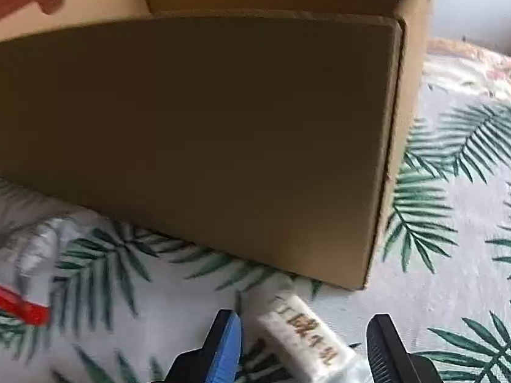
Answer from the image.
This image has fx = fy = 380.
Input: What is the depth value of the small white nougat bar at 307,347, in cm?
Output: It's 14 centimetres away.
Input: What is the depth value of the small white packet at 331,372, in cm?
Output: It's 13 centimetres away.
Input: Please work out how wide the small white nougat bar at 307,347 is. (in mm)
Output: 22 millimetres
